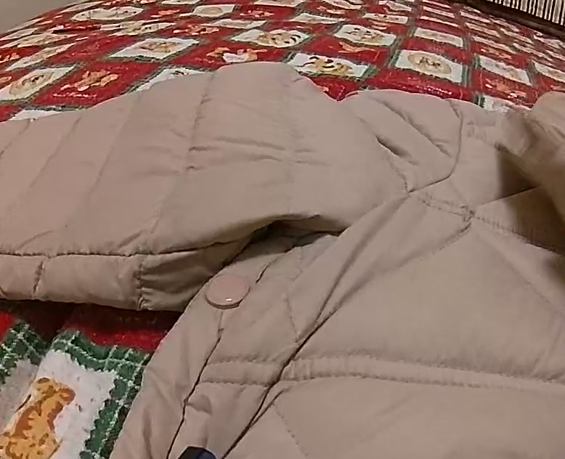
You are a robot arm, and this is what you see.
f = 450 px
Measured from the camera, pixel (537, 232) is 17.7 cm away.
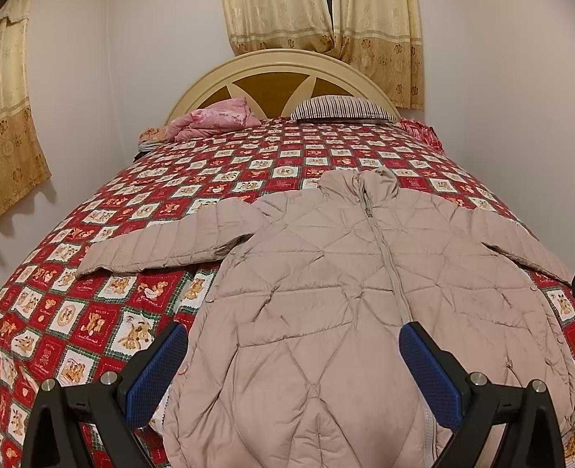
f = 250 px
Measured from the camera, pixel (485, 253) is 34.0 cm away.
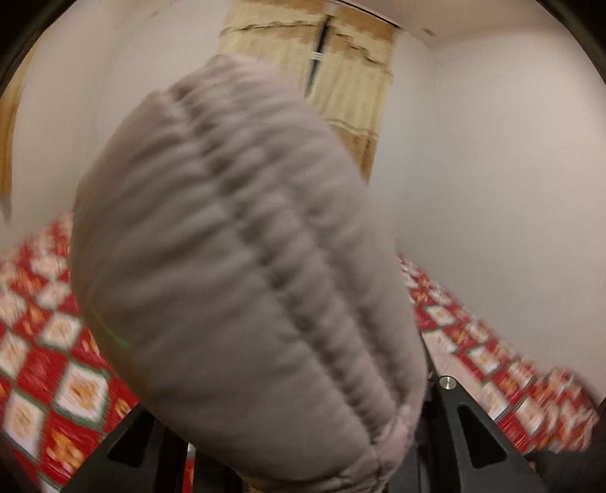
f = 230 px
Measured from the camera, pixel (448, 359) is 37.2 cm away.
